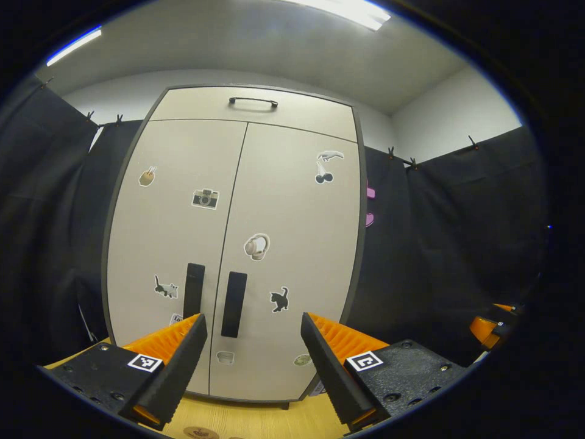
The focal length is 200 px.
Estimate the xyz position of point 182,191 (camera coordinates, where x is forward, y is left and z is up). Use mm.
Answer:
(304, 194, 58)

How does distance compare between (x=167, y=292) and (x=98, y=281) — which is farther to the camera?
(x=98, y=281)

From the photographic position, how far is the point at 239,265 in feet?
1.015

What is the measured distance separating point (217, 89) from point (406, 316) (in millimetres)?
1141

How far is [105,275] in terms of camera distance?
0.237 meters

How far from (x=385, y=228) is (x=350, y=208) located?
41.0 cm

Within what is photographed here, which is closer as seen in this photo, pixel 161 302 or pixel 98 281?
pixel 161 302

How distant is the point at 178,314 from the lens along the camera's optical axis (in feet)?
0.904

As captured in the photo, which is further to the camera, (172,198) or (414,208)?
(414,208)

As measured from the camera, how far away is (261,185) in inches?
13.21

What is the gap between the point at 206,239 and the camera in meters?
0.304

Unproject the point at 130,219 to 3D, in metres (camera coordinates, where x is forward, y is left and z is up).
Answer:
(0.274, 0.301, 0.001)

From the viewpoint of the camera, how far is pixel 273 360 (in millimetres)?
303

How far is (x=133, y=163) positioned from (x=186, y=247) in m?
0.237

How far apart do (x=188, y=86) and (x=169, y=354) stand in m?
0.598

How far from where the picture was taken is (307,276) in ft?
1.095

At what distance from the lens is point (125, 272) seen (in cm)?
25.8

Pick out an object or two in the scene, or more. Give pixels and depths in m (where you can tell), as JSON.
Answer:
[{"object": "cabinet", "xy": [232, 243], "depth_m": 0.312}, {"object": "table", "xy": [256, 420]}]
